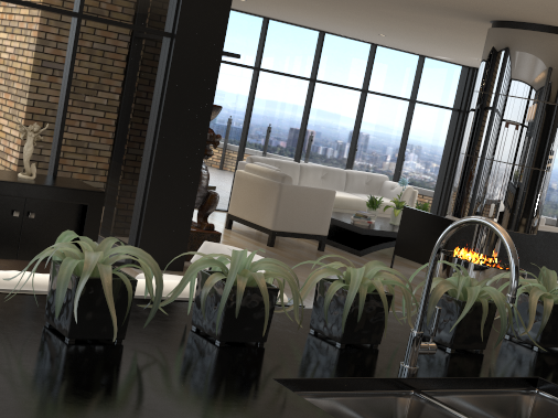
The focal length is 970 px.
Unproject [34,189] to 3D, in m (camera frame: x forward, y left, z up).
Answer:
(7.05, 1.79, 0.15)

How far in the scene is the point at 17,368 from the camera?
1838 mm

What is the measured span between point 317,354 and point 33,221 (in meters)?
5.16

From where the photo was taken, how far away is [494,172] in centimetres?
899

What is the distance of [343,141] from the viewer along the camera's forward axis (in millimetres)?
14708

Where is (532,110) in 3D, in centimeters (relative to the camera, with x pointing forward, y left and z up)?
(884, -225, 87)

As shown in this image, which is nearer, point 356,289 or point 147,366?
point 147,366

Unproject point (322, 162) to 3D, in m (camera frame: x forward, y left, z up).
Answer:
(14.56, -0.64, 0.68)

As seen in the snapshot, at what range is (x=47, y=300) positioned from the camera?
7.16 ft

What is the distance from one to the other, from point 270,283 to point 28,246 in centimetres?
514

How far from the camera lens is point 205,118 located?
337 inches

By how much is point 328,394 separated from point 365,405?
12cm

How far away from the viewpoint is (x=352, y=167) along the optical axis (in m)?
14.8

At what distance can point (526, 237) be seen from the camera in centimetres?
1133

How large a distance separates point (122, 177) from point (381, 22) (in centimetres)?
431

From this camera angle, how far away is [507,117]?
8.93 m

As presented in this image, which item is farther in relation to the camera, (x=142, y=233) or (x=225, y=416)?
(x=142, y=233)

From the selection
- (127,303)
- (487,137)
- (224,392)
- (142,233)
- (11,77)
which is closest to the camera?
(224,392)

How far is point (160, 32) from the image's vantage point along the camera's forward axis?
8191 mm

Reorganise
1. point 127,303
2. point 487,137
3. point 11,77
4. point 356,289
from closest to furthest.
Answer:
point 127,303
point 356,289
point 11,77
point 487,137

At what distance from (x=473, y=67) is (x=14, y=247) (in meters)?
10.3

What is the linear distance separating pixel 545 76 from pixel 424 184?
23.1 feet

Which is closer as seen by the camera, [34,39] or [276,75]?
[34,39]
